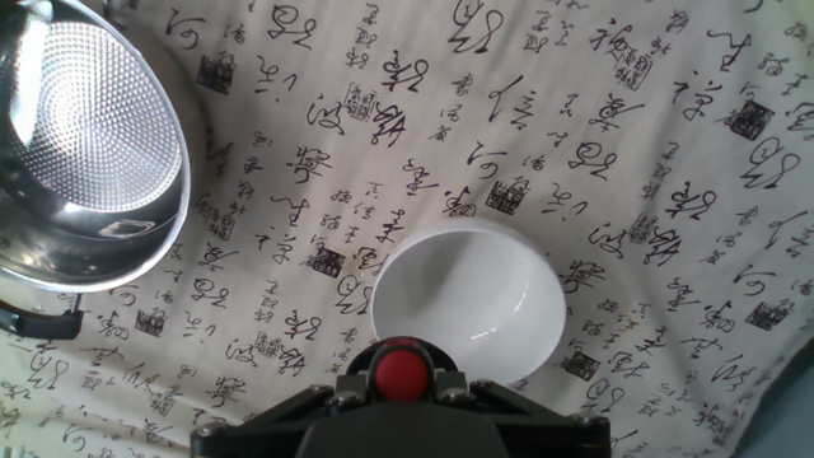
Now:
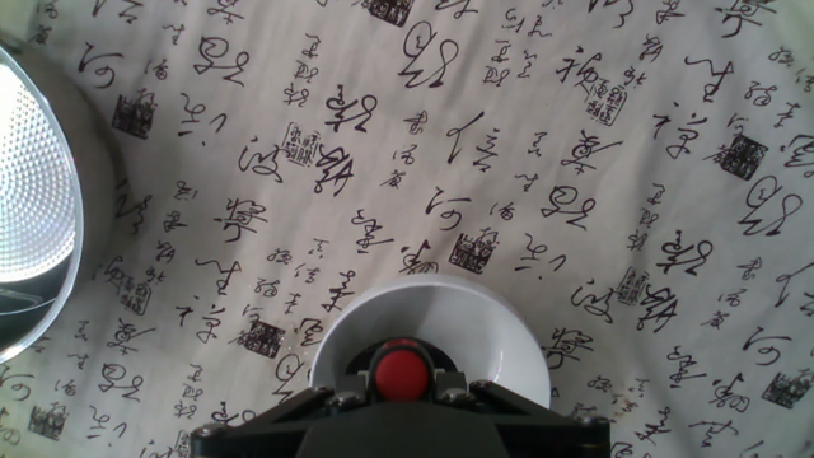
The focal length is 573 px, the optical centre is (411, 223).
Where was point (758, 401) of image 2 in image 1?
[742, 324]
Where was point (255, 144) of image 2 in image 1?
[320, 101]
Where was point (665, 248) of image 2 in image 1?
[674, 197]
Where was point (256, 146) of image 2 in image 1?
[322, 103]
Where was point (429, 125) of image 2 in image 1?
[473, 87]
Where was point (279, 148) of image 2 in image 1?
[341, 104]
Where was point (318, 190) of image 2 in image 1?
[375, 141]
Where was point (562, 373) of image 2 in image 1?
[577, 296]
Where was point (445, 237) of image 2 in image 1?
[483, 184]
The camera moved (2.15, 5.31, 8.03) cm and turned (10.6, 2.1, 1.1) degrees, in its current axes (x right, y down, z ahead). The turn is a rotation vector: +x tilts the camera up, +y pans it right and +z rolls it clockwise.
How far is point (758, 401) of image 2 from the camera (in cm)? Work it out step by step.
Match in image 1: (742, 324)
Lens distortion: small
Without the rotation = (742, 324) rotated by (-10.6, -2.1, -1.1) degrees = (733, 428)
Parallax in y = 428 − 401 = 27 px
Pixels from centre = 428 − 223 = 205 px
Depth = (focal length × move down − pixels from centre × move ahead) ÷ parallax = (573 × 5.31 − 205 × 8.03) ÷ 27 = (3042.63 − 1646.15) ÷ 27 = 1396.48 ÷ 27 = 51.7 cm
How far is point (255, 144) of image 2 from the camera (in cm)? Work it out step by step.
Match in image 1: (320, 101)
Lens distortion: small
Without the rotation = (320, 101) rotated by (-10.6, -2.1, -1.1) degrees = (299, 210)
Parallax in y = 210 − 144 = 66 px
Pixels from centre = 210 − 223 = -13 px
Depth = (focal length × move down − pixels from centre × move ahead) ÷ parallax = (573 × 5.31 − (-13) × 8.03) ÷ 66 = (3042.63 − (-104.39)) ÷ 66 = 3147.02 ÷ 66 = 47.7 cm
